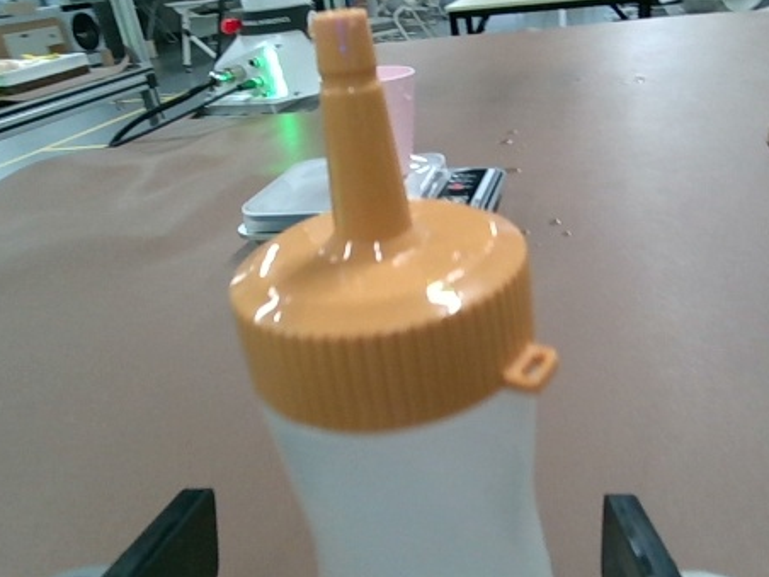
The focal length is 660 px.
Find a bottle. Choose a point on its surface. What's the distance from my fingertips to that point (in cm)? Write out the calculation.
Where the fingertips would meet: pixel (414, 506), depth ≈ 16.4 cm
Bottle: pixel (404, 434), depth ≈ 9.5 cm
Ahead = object depth - fingertip depth = 9.5 - 16.4 = -6.9 cm
Right of the fingertips ≈ 0.3 cm
Down from the fingertips ≈ -3.5 cm
Total distance = √(ahead² + right² + down²) = √((-6.9)² + 0.3² + (-3.5)²) = 7.7 cm
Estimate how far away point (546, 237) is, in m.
0.50
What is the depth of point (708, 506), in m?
0.26
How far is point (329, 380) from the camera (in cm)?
9.3
